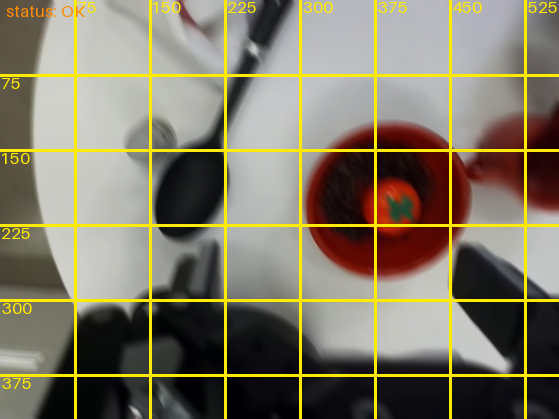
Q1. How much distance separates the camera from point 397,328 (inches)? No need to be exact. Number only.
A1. 22

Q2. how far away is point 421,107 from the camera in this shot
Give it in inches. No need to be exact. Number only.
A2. 18

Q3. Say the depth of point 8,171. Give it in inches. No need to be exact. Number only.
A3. 50

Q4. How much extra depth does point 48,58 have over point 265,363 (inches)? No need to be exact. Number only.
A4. 15

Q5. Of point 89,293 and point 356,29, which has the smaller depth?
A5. point 356,29

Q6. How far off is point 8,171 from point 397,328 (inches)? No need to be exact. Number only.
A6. 49

